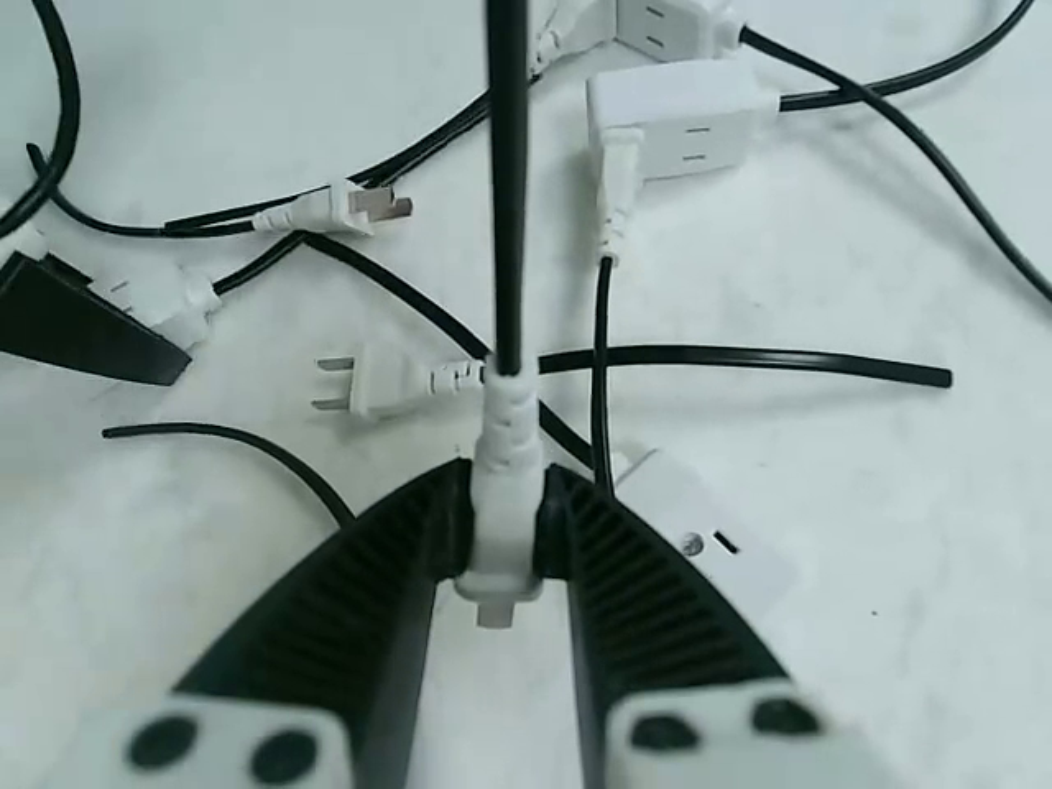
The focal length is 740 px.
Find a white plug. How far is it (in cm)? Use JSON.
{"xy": [505, 431], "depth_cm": 11.3}
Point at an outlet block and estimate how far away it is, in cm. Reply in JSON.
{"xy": [710, 530], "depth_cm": 17.5}
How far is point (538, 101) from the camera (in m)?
0.26
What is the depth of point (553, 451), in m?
0.21
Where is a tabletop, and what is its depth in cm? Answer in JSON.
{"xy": [921, 576], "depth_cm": 18.2}
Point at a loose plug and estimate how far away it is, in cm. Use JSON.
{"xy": [387, 383], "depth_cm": 21.7}
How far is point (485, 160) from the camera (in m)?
0.26
